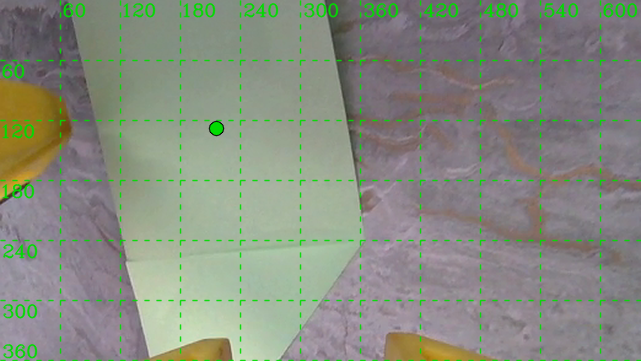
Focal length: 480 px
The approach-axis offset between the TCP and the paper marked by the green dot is 9.1 centimeters.
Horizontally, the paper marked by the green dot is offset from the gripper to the left.
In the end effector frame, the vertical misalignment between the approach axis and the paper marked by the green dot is 1.5 centimeters up.
